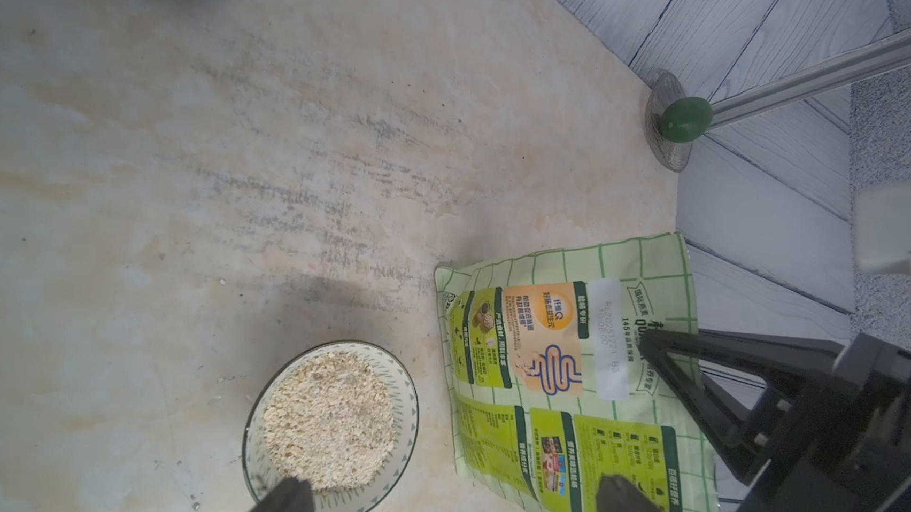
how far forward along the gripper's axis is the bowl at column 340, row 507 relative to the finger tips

9.3cm

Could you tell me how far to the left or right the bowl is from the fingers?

7.0cm to the left

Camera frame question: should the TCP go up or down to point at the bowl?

down

